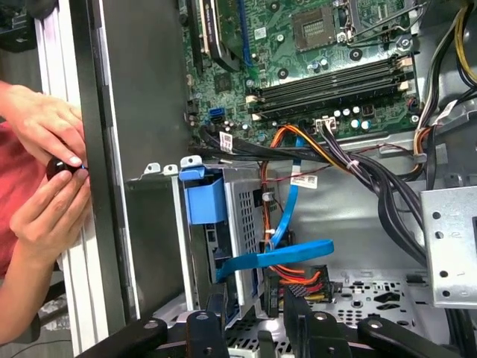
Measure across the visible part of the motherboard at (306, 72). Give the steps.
Physical size ~ 24.7 cm
Opposite edges: (187, 72), (414, 72)
Size in the image = 414 - 187 = 227 px
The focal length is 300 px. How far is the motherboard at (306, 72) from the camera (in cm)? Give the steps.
Depth = focal length * physical size / size in the image = 300 * 24.7 / 227 = 32.6 cm
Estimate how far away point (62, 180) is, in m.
0.399
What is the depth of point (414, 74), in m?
0.261
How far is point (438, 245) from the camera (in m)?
0.150
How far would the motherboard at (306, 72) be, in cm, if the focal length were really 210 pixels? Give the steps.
Depth = focal length * physical size / size in the image = 210 * 24.7 / 227 = 22.9 cm
